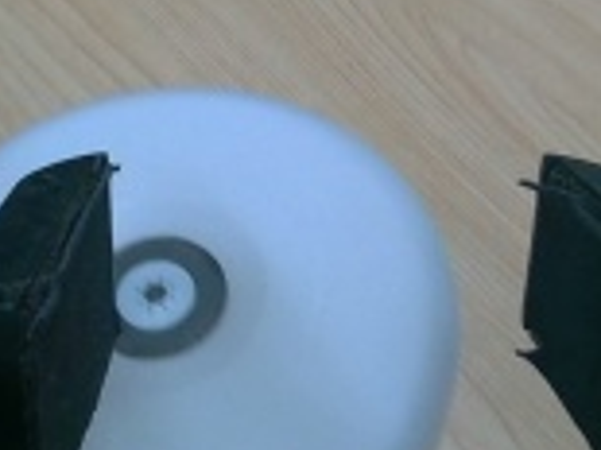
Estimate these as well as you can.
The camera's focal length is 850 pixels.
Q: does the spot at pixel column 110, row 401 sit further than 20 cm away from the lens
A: no
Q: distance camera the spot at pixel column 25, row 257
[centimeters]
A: about 7.6 cm
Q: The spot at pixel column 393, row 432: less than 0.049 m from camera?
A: no
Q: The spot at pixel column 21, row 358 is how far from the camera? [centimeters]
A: about 6.8 cm
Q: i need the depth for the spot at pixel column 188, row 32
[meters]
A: about 0.327 m
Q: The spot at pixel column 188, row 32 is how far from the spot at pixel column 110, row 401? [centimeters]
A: about 24.6 cm
